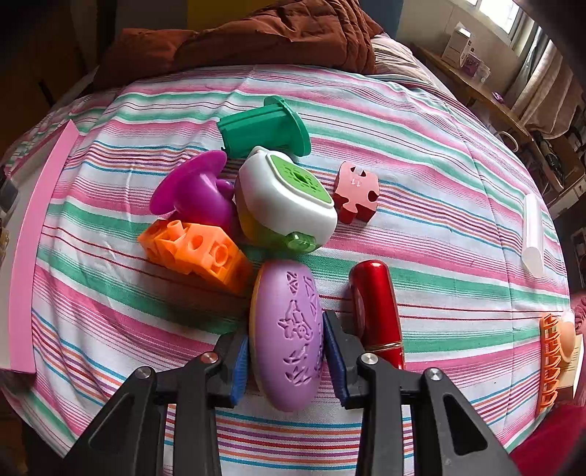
If the green cup-shaped toy at x=273, y=126 were picked up and set down right beside the orange block at x=186, y=248, would it have moved mostly toward the camera or away from the camera?
=> toward the camera
Would it be wrong to say the purple cup-shaped toy at x=192, y=190 is in the left half of the picture?
=> no
Would the orange block at x=186, y=248 need a longer hook than the green cup-shaped toy at x=273, y=126 to pull it in to the camera?
=> no
Suppose the image is mirrored across its vertical midline. Is the purple cup-shaped toy at x=192, y=190 then right or left of centre?
=> right
Seen from the camera, does reaching the orange block at x=186, y=248 from its right put the hand between the red tube and the orange block at x=186, y=248?
=> yes
If a sheet were pulled sideways across the picture so it covered the green cup-shaped toy at x=273, y=126 before the red tube, which side would it come from, right or left?
=> left
